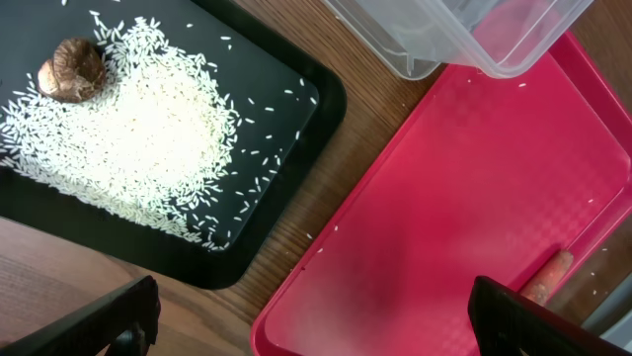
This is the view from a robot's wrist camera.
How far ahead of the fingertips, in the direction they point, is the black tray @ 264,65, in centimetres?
About 18.0 cm.
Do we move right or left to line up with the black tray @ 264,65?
Left.
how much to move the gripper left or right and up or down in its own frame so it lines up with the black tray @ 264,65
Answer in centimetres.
3.9 cm left / 4.3 cm up.
